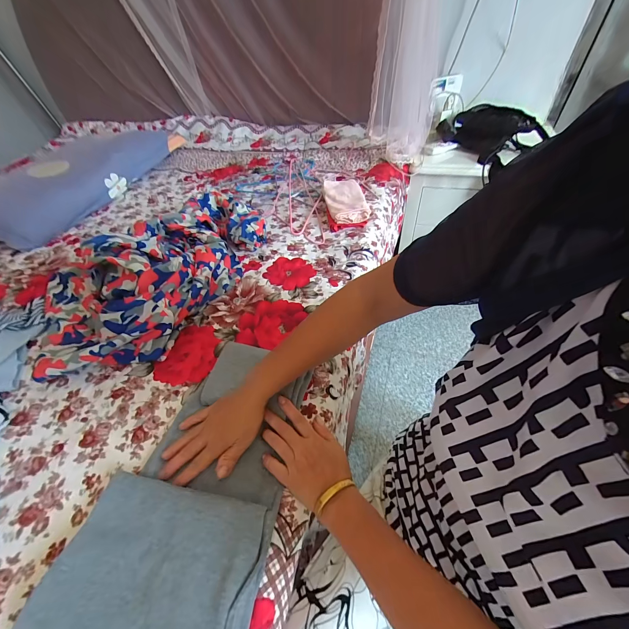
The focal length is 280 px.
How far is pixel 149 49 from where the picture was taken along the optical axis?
1.076 m

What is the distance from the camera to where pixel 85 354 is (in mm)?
460

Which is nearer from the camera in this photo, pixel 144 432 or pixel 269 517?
pixel 269 517

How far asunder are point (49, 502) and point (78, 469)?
4.2 cm

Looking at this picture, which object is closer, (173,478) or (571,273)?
(571,273)

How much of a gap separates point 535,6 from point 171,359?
1555 millimetres

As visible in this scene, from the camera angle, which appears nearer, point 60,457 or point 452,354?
point 60,457

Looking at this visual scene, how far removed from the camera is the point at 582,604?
15.3 centimetres

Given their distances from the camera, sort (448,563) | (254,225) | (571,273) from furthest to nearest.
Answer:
(254,225) → (448,563) → (571,273)

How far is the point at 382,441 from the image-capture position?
849 millimetres

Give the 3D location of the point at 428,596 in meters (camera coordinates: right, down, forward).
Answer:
(0.092, 0.228, 0.227)

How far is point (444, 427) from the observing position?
248 mm

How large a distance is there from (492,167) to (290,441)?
1039 mm

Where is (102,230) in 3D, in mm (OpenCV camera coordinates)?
(-659, -261, 873)

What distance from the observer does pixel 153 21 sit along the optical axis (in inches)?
39.24

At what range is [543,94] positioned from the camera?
106.5 centimetres

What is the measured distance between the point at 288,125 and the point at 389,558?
1.429m

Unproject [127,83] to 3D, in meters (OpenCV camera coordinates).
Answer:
(-0.809, -0.999, 1.216)

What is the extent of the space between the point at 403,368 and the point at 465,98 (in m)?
1.081

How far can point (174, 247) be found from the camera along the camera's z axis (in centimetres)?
62.7

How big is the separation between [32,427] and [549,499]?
0.652m

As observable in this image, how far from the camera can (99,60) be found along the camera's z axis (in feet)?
3.818

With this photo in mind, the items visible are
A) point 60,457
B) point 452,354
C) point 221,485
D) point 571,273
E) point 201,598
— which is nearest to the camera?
point 571,273
